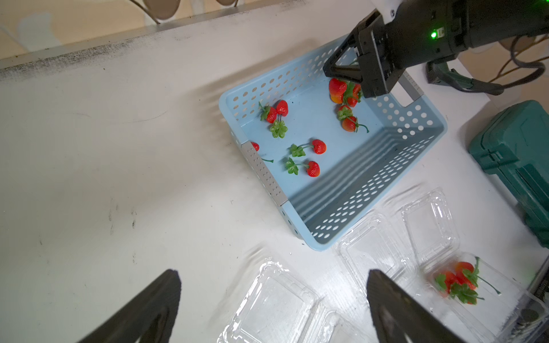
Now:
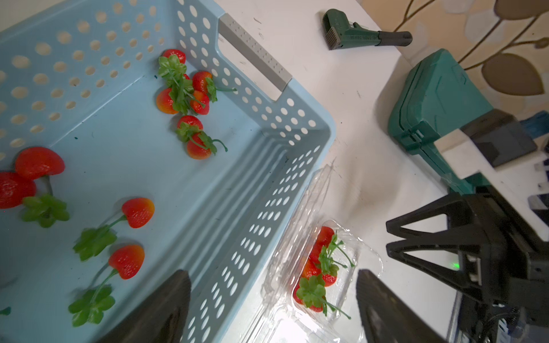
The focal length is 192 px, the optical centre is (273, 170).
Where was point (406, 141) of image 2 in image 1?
[484, 160]
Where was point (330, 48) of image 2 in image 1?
[429, 82]
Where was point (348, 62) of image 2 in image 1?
[442, 94]
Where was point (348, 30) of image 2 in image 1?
[446, 73]
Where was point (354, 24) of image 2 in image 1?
[452, 69]
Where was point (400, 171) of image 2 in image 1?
[475, 183]
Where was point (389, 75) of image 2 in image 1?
[476, 112]
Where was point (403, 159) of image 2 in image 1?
[480, 176]
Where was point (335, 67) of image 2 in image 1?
[431, 95]
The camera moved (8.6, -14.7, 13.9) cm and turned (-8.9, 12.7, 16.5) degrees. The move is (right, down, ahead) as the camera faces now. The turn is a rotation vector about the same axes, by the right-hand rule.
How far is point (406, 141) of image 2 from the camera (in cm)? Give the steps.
Match in image 1: (484, 160)
Lens distortion: small
With the camera's turn undone = (484, 160) rotated by (8.9, -12.7, -16.5) degrees = (401, 88)
Disparity in y = 88 - 141 = -53 px
Pixels from centre = 88 - 170 = -82 px
Depth = (focal length × move down - pixels from centre × move ahead) / disparity = (192 × (-14.7) - (-82) × 13.9) / (-53) = (-2822.4 - (-1139.8)) / (-53) = -1682.6 / (-53) = 31.7 cm
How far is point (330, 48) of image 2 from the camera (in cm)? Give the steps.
Match in image 1: (429, 82)
Lens distortion: small, but non-square pixels can throw off triangulation
Depth by eye ≈ 32.2 cm
